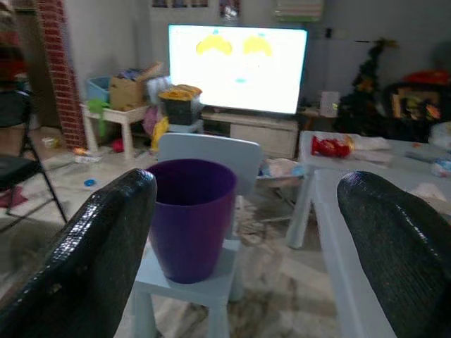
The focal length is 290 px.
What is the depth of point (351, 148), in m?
1.271
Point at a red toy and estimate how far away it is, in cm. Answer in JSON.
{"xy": [329, 147], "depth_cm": 127.7}
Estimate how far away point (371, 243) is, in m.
0.081
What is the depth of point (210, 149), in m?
0.969
